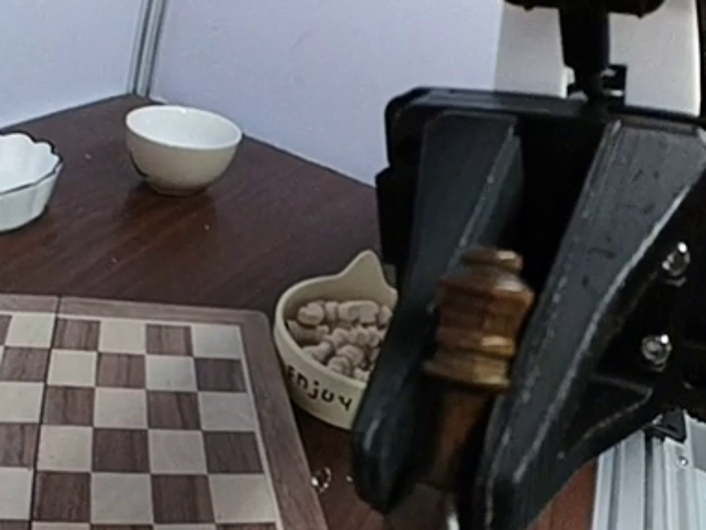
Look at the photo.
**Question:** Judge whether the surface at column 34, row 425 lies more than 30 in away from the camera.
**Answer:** no

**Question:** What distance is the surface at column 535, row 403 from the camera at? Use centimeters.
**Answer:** 8.1

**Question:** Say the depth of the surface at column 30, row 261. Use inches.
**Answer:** 17.6

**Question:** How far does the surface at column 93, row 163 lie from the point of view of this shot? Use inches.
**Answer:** 24.5

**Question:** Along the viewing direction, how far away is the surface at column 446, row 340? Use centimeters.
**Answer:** 8.7

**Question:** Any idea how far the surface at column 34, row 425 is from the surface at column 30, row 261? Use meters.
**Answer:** 0.203

